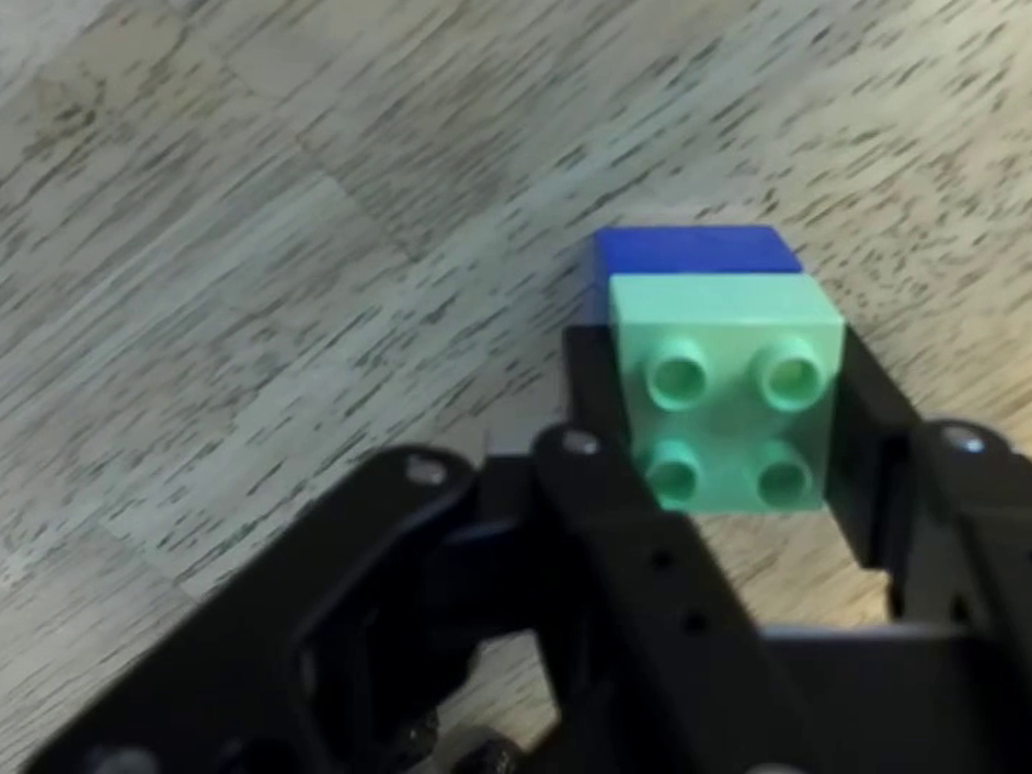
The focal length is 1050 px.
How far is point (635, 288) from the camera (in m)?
0.156
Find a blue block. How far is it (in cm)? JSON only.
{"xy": [698, 251], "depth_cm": 16.9}
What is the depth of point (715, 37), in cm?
16.7
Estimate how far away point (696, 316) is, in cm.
14.7
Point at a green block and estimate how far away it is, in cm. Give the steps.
Pixel: (726, 387)
Opposite edges: (726, 275), (728, 511)
Span in the image = √((728 − 726)² + (511 − 275)²) = 236 px
Real span ≈ 3.5 cm
Depth = focal length × real span ÷ span in the image = 1050 × 3.5 ÷ 236 = 15.6 cm
